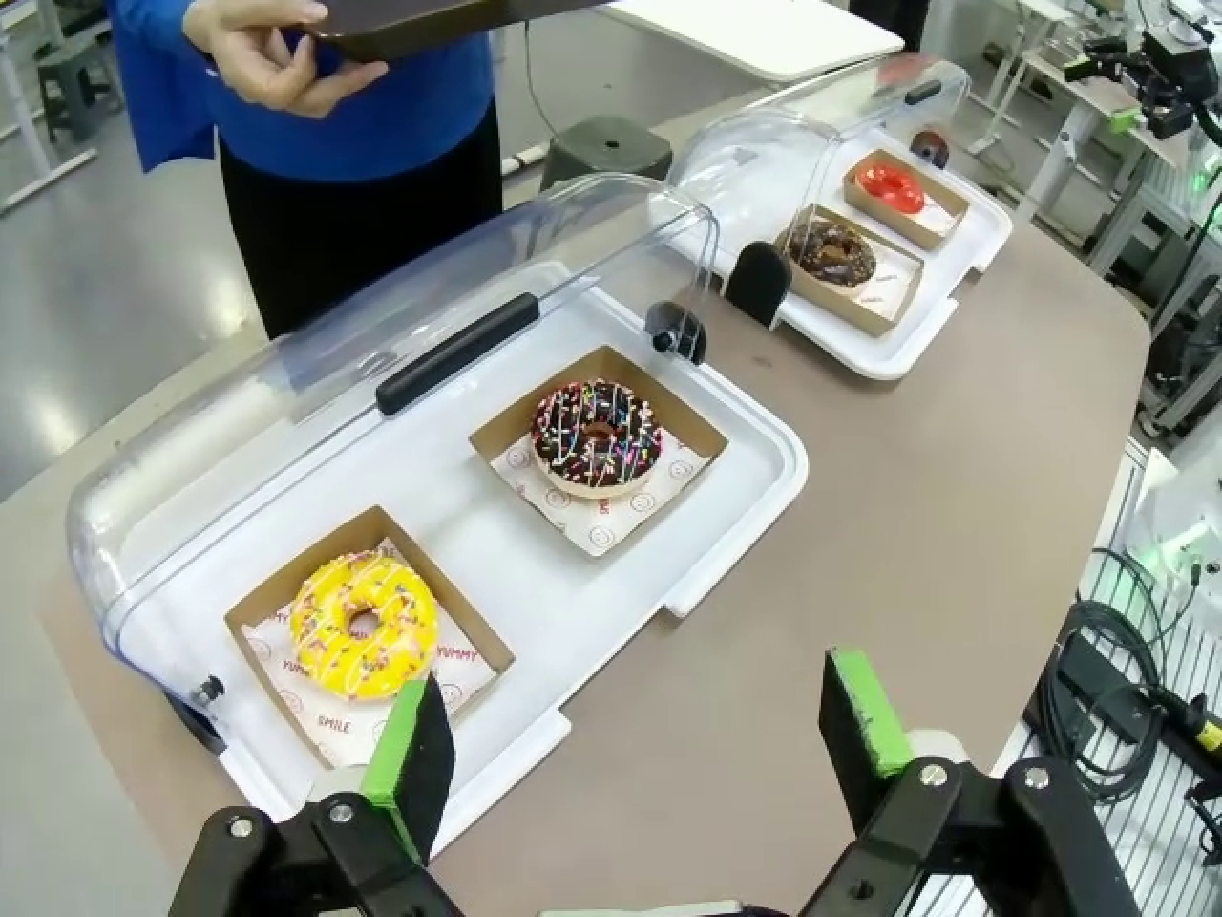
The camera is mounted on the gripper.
Operator: Is the chocolate sprinkle donut @ <833, 253> farther from the camera than the shallow brown cardboard box @ <367, 530>? Answer farther if so, closer if not.
Robot: Farther.
Operator: Going by the image alone, is the shallow brown cardboard box @ <367, 530> on the right or the left of the chocolate sprinkle donut @ <833, 253>?
Robot: Left.
Operator: To bring the chocolate sprinkle donut @ <833, 253> to the sprinkled donut @ <596, 434>, should the robot move it toward the left or the right side of the image?
Robot: Left.
Operator: The yellow donut @ <371, 667> is the destination. Which way should the chocolate sprinkle donut @ <833, 253> be pushed: left or right?
Robot: Left.
Operator: Answer farther or closer: relative to the camera, which way must the chocolate sprinkle donut @ <833, 253> move to reach the yellow donut @ <371, 667>?
Robot: Closer.
Operator: If someone slid the chocolate sprinkle donut @ <833, 253> over to the shallow brown cardboard box @ <367, 530>, would it travel up or down in the frame?
Robot: Down.
Operator: Does the sprinkled donut @ <596, 434> have a width below 5 cm? (Y/N)
Robot: N.
